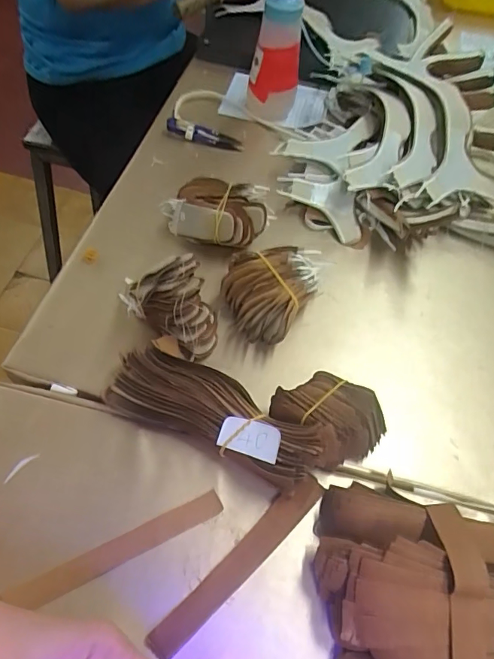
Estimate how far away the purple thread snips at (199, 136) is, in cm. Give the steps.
Edge pixels: (166, 125), (241, 147)
True size ≈ 9.9 cm
Size in pixels = sqrt((241 - 166)^2 + (147 - 125)^2) = 78 px
Focal length ≈ 460 px
Distance = focal length * true size / size in pixels = 460 * 9.9 / 78 = 58.4 cm
